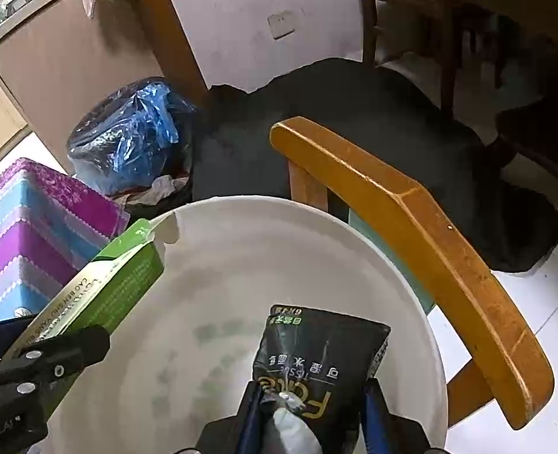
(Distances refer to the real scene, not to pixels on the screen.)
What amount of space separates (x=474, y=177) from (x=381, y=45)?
0.873m

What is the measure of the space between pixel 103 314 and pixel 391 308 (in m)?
0.156

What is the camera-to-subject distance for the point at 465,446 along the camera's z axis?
52.3 centimetres

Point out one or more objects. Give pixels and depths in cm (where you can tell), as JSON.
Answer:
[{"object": "green carton", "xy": [108, 292], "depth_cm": 16.5}, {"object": "bucket", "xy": [208, 280]}, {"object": "black tissue packet", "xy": [320, 368], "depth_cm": 10.9}]

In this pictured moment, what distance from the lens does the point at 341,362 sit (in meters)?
0.109

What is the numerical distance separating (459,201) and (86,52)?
49.86 inches

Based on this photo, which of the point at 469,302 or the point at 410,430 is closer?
the point at 410,430

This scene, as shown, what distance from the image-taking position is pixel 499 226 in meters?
0.742

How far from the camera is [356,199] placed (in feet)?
0.787

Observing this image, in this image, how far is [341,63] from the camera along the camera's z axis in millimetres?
1146

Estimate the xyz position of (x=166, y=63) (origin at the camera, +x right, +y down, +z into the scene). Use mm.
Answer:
(-409, -607, 1169)

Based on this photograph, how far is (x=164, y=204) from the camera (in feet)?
3.445

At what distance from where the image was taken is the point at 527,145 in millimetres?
708

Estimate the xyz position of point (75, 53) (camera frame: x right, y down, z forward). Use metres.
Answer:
(-0.720, -0.650, 1.021)

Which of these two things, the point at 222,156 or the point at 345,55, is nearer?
the point at 222,156

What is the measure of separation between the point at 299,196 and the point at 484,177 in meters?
0.636

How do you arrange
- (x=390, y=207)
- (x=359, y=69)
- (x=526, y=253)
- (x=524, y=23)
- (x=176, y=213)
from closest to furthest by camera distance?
(x=390, y=207) < (x=176, y=213) < (x=524, y=23) < (x=526, y=253) < (x=359, y=69)

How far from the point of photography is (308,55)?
125.3cm
